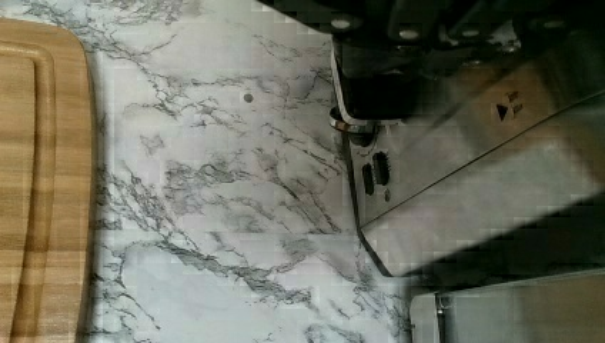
Q1. How far does the spot at pixel 62,129 lie from the point of view of this shot? (in cm)
A1. About 22.1 cm.

Q2. I'd like the distance from the camera to the spot at pixel 581,197. (in cm)
A2. It's roughly 12.8 cm from the lens.

Q3. Measured from the camera, is the spot at pixel 134,315 farther than the spot at pixel 274,216? Write 1 for yes and 0 for no.
A3. 0

Q4. What's the straight distance from the spot at pixel 134,315 over to the spot at pixel 274,216? (in cm)
A4. About 8.7 cm.

Q5. Is the spot at pixel 457,252 more than 7.6 cm from where the picture was taken? Write 1 for yes and 0 for no.
A5. 1

Q6. Check if the spot at pixel 44,312 is closer to camera than the spot at pixel 237,216. Write 1 for yes and 0 for no.
A6. 1

